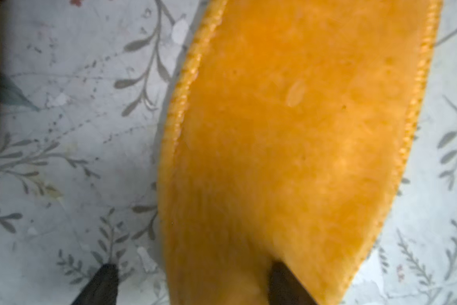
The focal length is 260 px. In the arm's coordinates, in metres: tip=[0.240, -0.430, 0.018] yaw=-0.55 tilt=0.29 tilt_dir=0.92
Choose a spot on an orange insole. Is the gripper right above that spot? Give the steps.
Orange insole: pixel (303, 95)
Spot straight below the gripper: (190, 277)
Error right in the image ≈ 0.034 m
Error up in the image ≈ 0.061 m
Image right, in the arm's axes = (cos(yaw), sin(yaw)) = (cos(-0.55), sin(-0.55)) = (0.853, -0.523)
Image up, in the arm's axes = (-sin(yaw), cos(yaw)) = (0.523, 0.853)
Move = error right · image right + error up · image up = 0.034 · (0.853, -0.523) + 0.061 · (0.523, 0.853) = (0.061, 0.034) m
New position = tip + move = (0.240, -0.430) + (0.061, 0.034) = (0.301, -0.396) m
Distance to move = √(0.061² + 0.034²) = 0.070 m
Lined up (within 0.02 m)? 0.070 ≥ 0.02, so no
